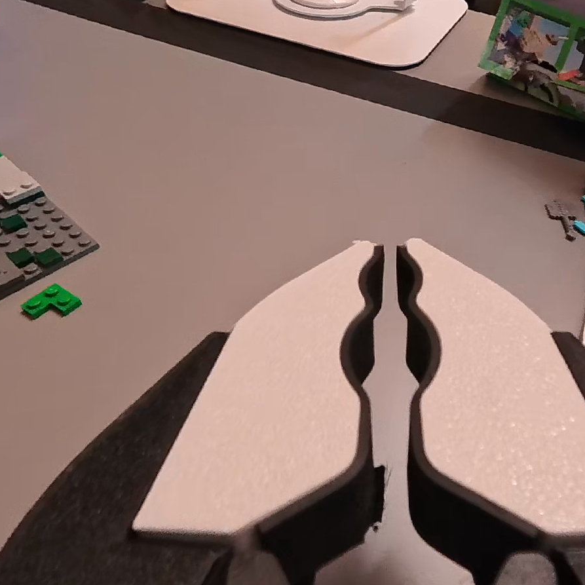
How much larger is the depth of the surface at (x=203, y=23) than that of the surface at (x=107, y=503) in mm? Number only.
361
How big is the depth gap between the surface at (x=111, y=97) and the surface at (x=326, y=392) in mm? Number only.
276
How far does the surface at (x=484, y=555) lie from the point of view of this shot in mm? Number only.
67
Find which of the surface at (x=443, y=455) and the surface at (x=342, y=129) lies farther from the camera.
surface at (x=342, y=129)
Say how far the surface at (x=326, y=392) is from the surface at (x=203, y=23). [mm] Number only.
425
